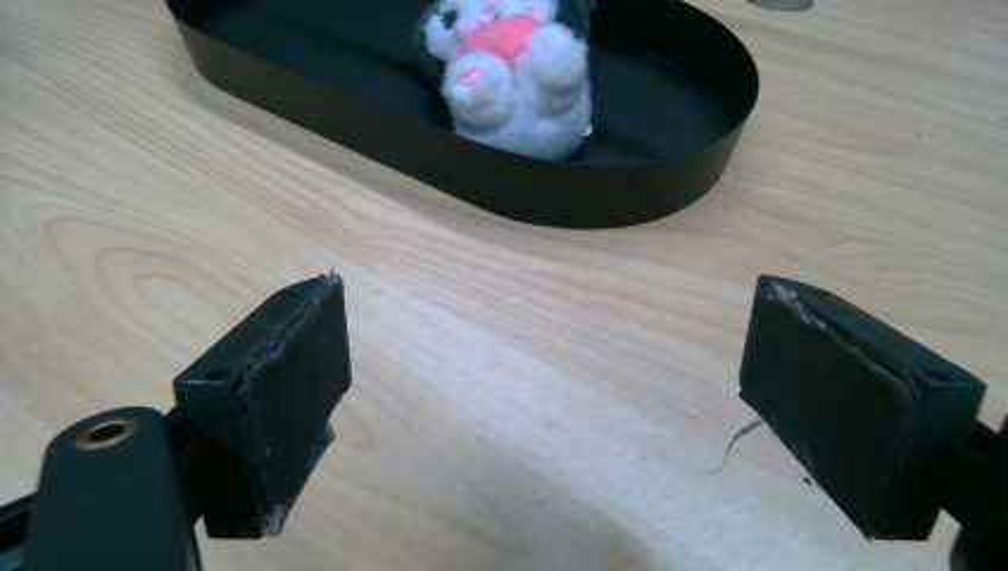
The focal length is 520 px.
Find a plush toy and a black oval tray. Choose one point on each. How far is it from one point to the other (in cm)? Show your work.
Plush toy: pixel (517, 91), depth ~ 17.6 cm
Black oval tray: pixel (317, 58), depth ~ 26.5 cm
Difference in the image plane ~ 11.3 cm
Depth difference = 26.5 - 17.6 = 8.9 cm
Straight-line distance = sqrt(difference in the image plane**2 + depth difference**2) = sqrt(11.3**2 + 8.9**2) = 14.4 cm
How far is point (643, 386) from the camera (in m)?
0.15
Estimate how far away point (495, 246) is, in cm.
18.8
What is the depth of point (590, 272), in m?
0.18
